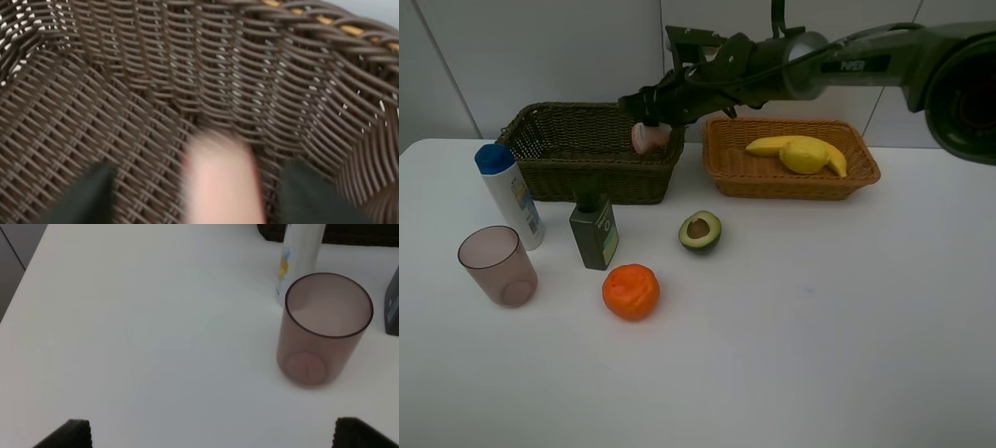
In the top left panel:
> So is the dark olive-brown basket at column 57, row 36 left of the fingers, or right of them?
left
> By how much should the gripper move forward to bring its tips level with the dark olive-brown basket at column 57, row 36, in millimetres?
203 millimetres
